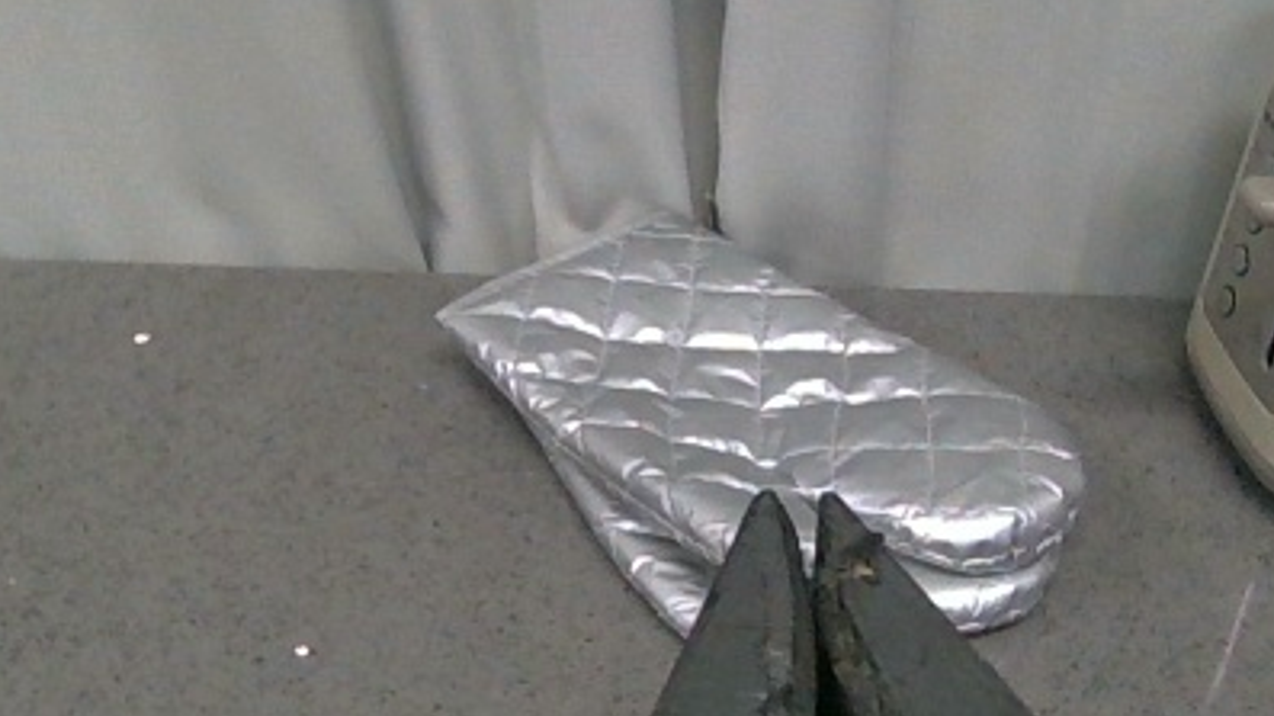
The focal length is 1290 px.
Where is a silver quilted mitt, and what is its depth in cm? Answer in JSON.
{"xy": [681, 383], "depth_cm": 55.3}
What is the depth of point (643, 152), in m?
0.64
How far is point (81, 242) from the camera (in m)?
0.68
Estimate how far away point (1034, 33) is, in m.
0.61
